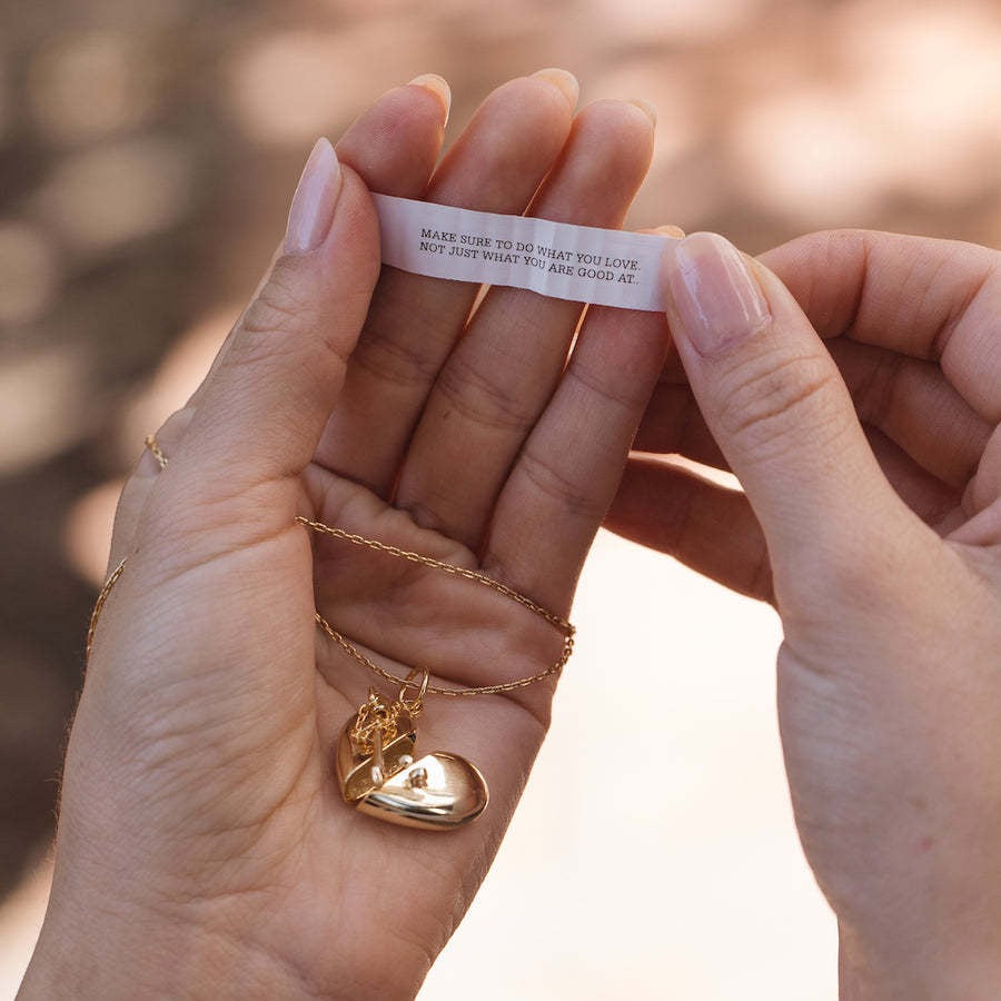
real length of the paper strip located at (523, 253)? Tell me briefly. Physically, the paper strip located at (523, 253) is about 4.5 centimeters in length.
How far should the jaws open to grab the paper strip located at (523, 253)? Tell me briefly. Edge to edge, the paper strip located at (523, 253) spans 1.1 centimeters.
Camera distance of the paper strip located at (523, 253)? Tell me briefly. The camera sees the paper strip located at (523, 253) at a depth of 27.3 centimeters.
